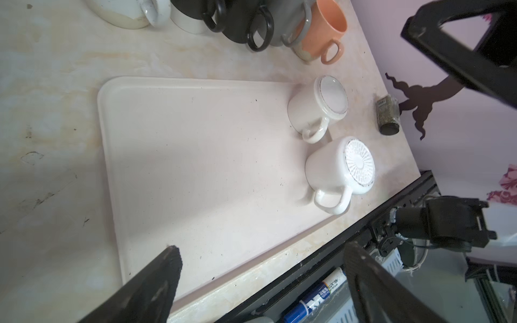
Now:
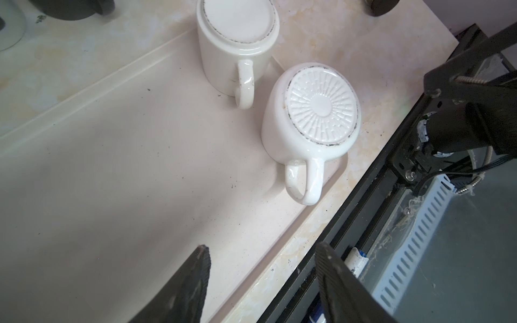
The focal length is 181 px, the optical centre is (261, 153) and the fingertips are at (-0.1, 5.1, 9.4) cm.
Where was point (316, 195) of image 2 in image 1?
[343, 208]
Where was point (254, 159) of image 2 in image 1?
[297, 175]
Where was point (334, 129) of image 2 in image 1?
[362, 178]
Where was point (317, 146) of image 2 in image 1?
[353, 181]
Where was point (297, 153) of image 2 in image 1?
[341, 179]
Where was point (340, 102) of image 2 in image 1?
[367, 166]
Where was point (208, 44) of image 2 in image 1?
[310, 99]
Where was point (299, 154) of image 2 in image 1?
[342, 180]
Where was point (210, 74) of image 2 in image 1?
[292, 113]
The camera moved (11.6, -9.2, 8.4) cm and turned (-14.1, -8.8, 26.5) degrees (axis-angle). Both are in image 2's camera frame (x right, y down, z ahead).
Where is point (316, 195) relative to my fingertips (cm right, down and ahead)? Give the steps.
Same point in image 1: (343, 208)
Lens distortion: small
Without the rotation = (343, 208) rotated by (14.1, 8.8, -26.5) degrees = (384, 115)
Disparity in y = 115 - 195 = -80 px
Pixels from centre = 115 - 153 = -38 px
Depth = (focal length · move down - pixels from centre · move ahead) / disparity = (181 · (-9.2) - (-38) · 8.4) / (-80) = (-1665.2 - (-319.2)) / (-80) = -1346 / (-80) = 16.8 cm
Right of the camera ≈ 5.1 cm
Down from the camera ≈ 3.6 cm
Offset = (right, down, depth) - fingertips = (5.1, 3.6, 16.8) - (-0.1, 5.1, 9.4) = (5.2, -1.5, 7.4) cm
Between the fingers? no
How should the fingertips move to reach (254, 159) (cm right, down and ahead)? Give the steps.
Same point in image 1: (297, 175)
Lens distortion: small
Without the rotation = (297, 175) rotated by (14.1, 8.8, -26.5) degrees = (323, 106)
Disparity in x = 323 - 254 = 69 px
Pixels from centre = 323 - 261 = 62 px
Depth = (focal length · move right - pixels from centre · move ahead) / disparity = (181 · 11.6 - 62 · 8.4) / 69 = (2099.6 - 520.8) / 69 = 1578.8 / 69 = 22.9 cm
Right of the camera ≈ -0.9 cm
Down from the camera ≈ 0.6 cm
Offset = (right, down, depth) - fingertips = (-0.9, 0.6, 22.9) - (-0.1, 5.1, 9.4) = (-0.8, -4.5, 13.5) cm
Between the fingers? no
